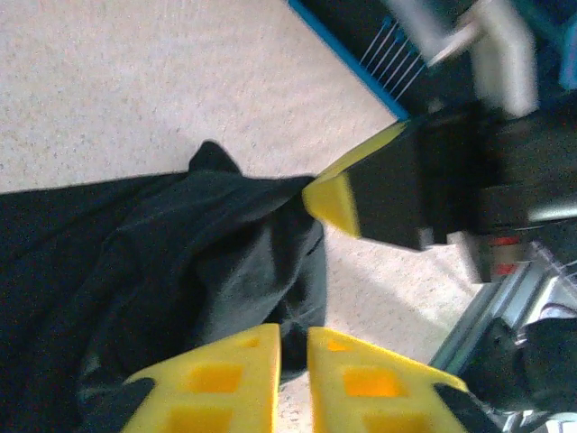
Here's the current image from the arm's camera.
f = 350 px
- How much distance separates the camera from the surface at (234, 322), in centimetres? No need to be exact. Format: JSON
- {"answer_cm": 21}
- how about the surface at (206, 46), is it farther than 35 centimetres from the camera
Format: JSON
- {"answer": true}
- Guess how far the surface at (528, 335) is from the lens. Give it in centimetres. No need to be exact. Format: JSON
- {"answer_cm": 36}
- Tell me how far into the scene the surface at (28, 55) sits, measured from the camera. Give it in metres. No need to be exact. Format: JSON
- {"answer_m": 0.42}
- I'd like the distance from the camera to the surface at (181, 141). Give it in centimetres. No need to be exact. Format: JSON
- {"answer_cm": 45}
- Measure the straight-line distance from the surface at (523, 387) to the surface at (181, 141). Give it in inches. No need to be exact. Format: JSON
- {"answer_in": 18}
